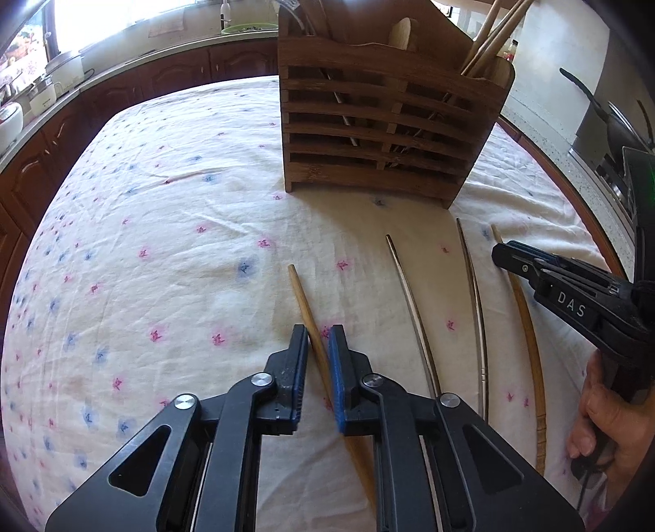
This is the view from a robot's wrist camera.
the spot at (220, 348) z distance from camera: 0.119 m
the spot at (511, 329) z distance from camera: 0.134 m
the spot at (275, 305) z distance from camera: 0.135 m
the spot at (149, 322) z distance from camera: 0.121 m
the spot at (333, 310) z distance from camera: 0.135 m
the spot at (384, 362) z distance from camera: 0.121 m
